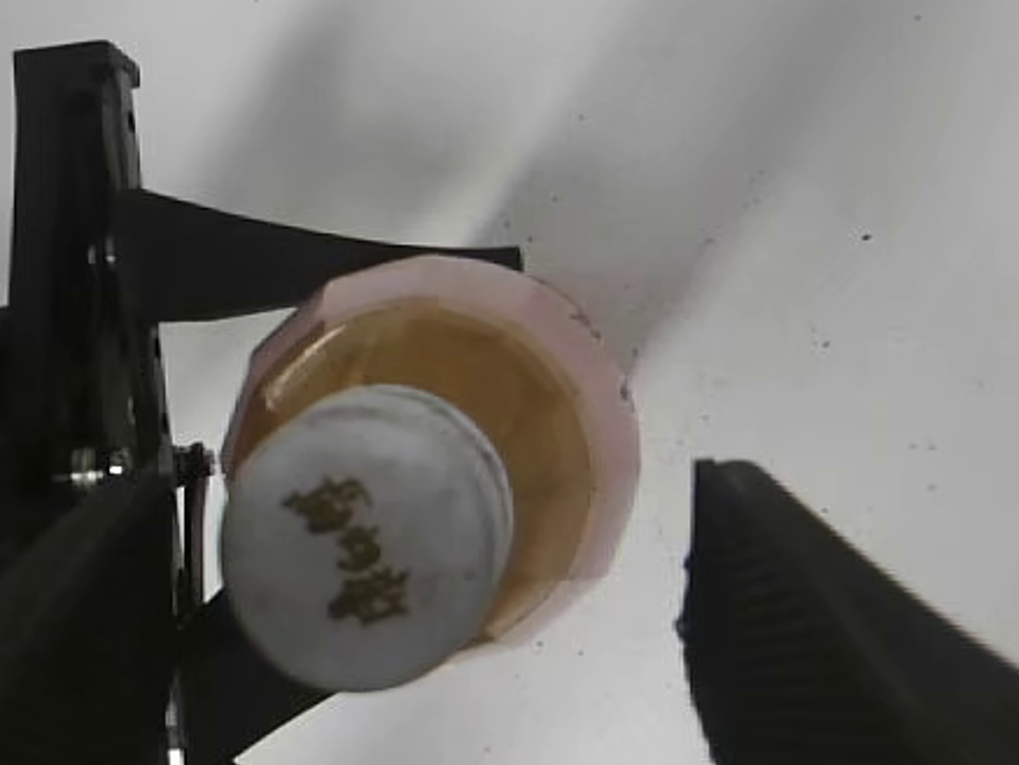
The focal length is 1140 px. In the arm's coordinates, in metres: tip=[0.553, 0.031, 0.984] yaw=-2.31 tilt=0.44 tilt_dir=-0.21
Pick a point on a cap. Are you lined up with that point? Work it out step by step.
Cap: at (364, 570)
Where the gripper would land: (433, 554)
Offset right in the picture ≈ -0.004 m
Offset up in the picture ≈ 0.000 m
Picture right, in the arm's axes = (cos(yaw), sin(yaw)) = (cos(-2.31), sin(-2.31)) = (-0.674, -0.739)
Picture up, in the arm's axes = (-sin(yaw), cos(yaw)) = (0.739, -0.674)
Move = offset right × picture right + offset up × picture up = -0.004 × (-0.674, -0.739) + 0.000 × (0.739, -0.674) = (0.003, 0.003) m
New position = tip + move = (0.553, 0.031) + (0.003, 0.003) = (0.556, 0.034) m
Length of the move = √(0.003² + 0.003²) = 0.004 m
Lined up (within 0.02 m)? 0.004 < 0.02, so yes
